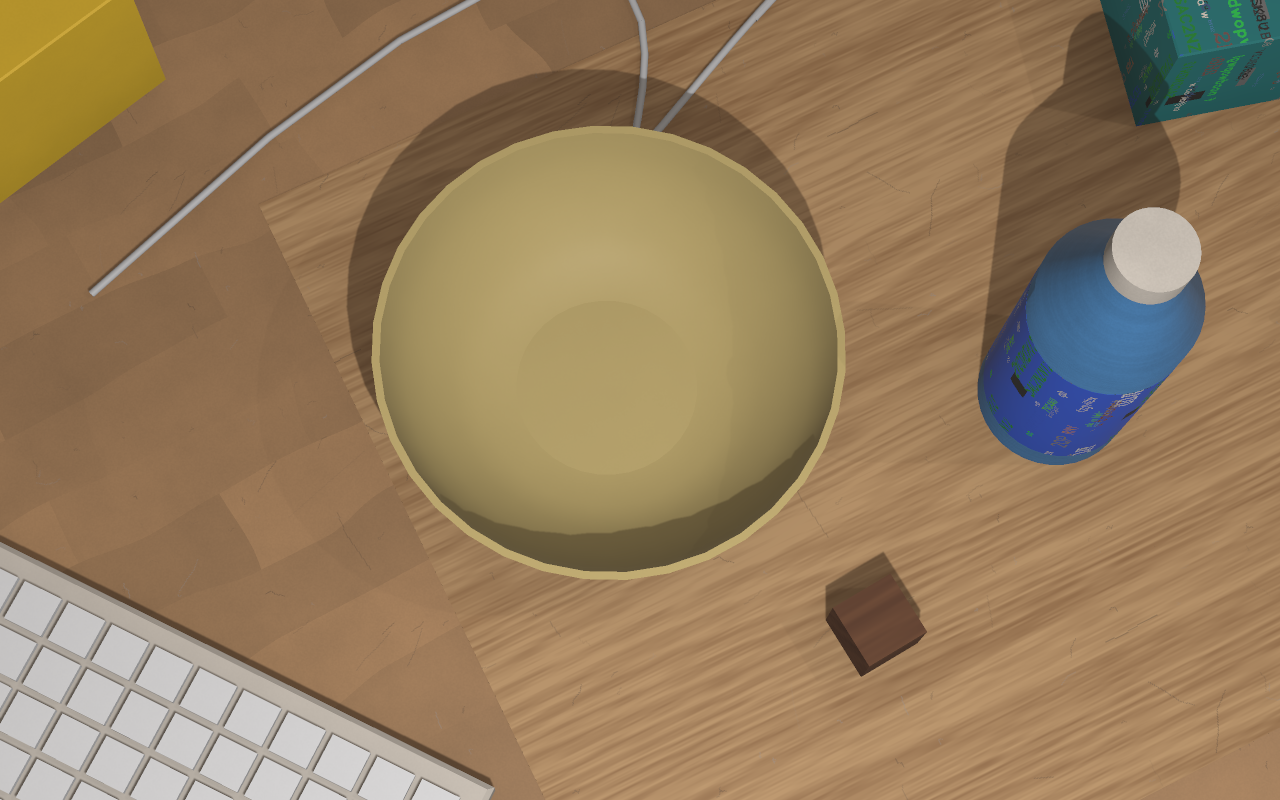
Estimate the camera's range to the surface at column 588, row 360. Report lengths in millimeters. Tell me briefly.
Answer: Estimated at 954 mm.
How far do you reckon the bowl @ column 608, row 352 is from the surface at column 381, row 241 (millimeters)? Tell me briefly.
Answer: Best guess: 104 mm.
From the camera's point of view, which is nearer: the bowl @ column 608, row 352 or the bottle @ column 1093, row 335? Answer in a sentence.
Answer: The nearer one is the bottle.
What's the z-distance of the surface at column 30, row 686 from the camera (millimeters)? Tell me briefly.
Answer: 900 mm or so.
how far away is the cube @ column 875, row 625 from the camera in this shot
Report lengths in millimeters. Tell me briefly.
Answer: 906 mm from the camera.
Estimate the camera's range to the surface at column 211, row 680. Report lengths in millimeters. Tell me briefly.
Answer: Roughly 903 mm.
